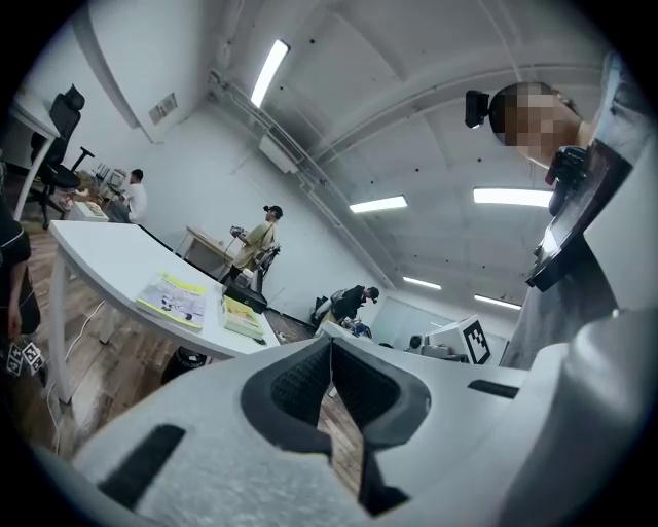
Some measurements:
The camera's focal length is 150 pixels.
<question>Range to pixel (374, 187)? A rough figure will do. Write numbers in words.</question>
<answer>Three hundred thirty-one centimetres</answer>
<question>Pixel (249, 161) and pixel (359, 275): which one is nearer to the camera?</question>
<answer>Pixel (249, 161)</answer>
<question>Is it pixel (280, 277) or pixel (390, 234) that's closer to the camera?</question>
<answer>Pixel (280, 277)</answer>
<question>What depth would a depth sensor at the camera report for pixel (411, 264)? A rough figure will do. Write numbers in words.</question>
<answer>Five hundred twenty-nine centimetres</answer>
